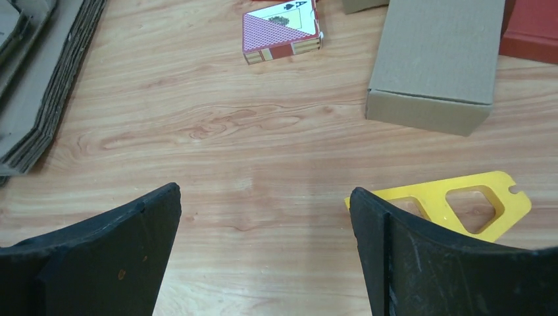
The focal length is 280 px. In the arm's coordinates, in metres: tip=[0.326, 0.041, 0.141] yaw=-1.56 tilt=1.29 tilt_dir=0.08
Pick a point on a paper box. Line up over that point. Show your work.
Paper box: pixel (530, 39)
Where the gripper would land: (304, 227)
Offset right in the picture ≈ 0.212 m
Offset up in the picture ≈ 0.150 m
Picture right, in the arm's axes = (cos(yaw), sin(yaw)) = (cos(-1.56), sin(-1.56)) = (0.011, -1.000)
Picture up, in the arm's axes = (-sin(yaw), cos(yaw)) = (1.000, 0.011)
Move = offset right × picture right + offset up × picture up = 0.212 × (0.011, -1.000) + 0.150 × (1.000, 0.011) = (0.152, -0.210) m
New position = tip + move = (0.326, 0.041) + (0.152, -0.210) = (0.478, -0.169) m
Distance to move = √(0.152² + (-0.210)²) = 0.259 m
Lined up before the move (within 0.02 m)? 0.259 ≥ 0.02, so no
